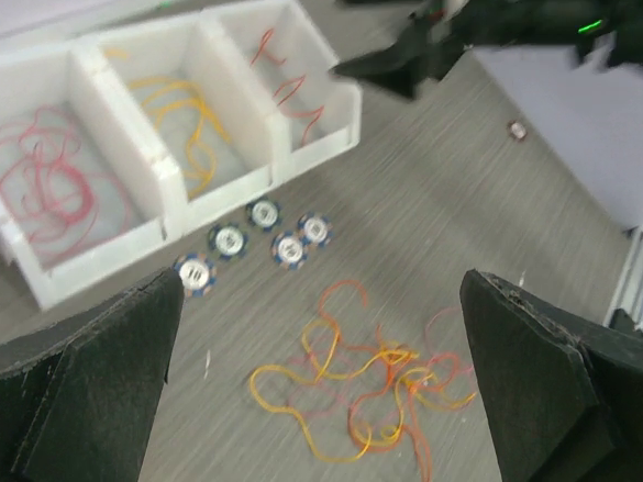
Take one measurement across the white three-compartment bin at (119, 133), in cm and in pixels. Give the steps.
Physical size ≈ 18.3 cm
Opposite edges: (104, 32), (200, 226)
Size in the image = √((200 - 104)² + (226 - 32)²) = 216 px
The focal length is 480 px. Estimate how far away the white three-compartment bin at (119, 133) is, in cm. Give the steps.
Depth = focal length · physical size / size in the image = 480 · 18.3 / 216 = 40.7 cm
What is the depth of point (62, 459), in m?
0.080
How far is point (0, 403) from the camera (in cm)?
6.5
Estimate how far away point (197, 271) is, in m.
0.441
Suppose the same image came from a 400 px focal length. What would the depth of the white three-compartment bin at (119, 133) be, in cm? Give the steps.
Depth = focal length · physical size / size in the image = 400 · 18.3 / 216 = 33.9 cm
